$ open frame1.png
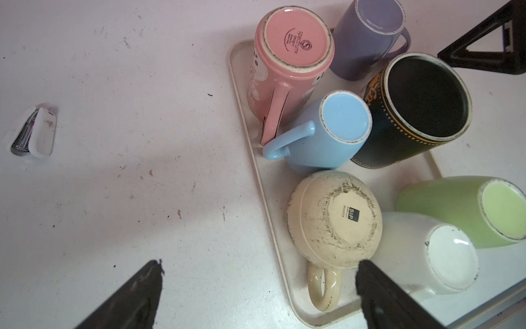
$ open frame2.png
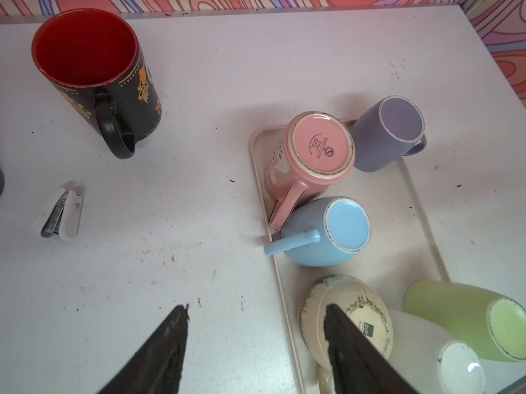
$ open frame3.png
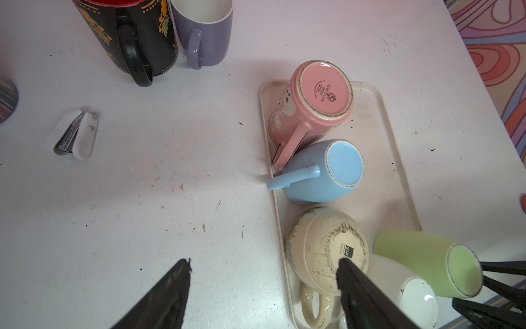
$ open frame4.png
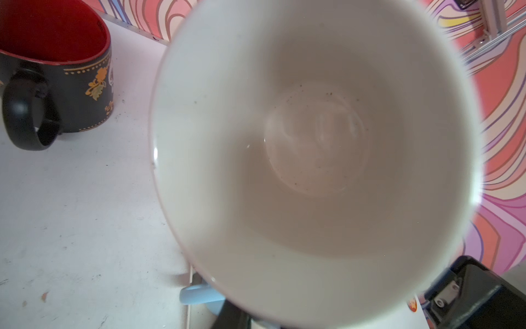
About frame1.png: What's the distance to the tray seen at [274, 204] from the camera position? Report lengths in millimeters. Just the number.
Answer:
294
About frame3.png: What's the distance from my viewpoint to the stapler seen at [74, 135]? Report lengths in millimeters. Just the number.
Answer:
245
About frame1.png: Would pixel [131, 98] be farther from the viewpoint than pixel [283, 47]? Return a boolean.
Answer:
true
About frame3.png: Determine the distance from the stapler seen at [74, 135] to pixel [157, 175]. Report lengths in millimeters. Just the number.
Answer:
107
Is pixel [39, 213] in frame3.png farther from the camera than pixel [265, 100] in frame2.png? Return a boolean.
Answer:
false
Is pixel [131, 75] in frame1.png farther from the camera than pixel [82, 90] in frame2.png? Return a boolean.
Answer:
true
